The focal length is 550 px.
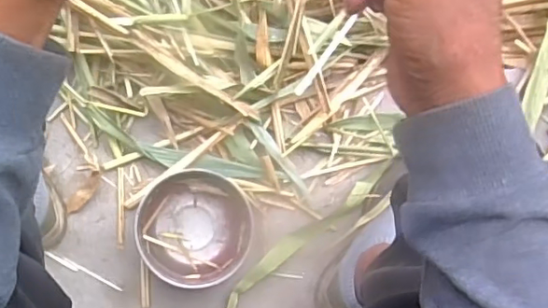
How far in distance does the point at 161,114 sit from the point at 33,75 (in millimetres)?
556

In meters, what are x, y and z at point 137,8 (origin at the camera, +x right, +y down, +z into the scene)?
(-0.182, -0.188, 0.737)

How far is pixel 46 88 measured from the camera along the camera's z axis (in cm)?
26.0

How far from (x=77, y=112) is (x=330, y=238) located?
0.42 metres

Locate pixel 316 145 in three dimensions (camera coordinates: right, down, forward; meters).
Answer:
(0.057, -0.010, 0.843)

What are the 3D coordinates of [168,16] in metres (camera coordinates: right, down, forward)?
(-0.143, -0.179, 0.746)

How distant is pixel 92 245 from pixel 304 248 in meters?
0.32

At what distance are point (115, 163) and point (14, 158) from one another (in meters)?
0.56

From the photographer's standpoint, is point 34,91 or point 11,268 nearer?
point 34,91

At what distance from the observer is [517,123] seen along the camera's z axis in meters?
0.30

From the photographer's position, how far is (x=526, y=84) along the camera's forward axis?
896 millimetres

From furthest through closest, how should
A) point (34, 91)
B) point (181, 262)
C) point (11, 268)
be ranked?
point (181, 262)
point (11, 268)
point (34, 91)

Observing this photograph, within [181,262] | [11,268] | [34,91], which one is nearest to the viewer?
[34,91]

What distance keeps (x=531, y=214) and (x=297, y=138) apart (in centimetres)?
53.8

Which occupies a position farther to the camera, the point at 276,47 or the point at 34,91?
the point at 276,47

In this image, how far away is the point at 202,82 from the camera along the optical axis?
0.75m

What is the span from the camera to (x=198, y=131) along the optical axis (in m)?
0.80

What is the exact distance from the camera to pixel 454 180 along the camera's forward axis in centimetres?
31.4

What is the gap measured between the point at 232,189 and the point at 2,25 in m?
0.58

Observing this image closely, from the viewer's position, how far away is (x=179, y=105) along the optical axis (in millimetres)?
813

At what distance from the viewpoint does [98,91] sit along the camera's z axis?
76.1 centimetres

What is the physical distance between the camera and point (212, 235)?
81.1 centimetres
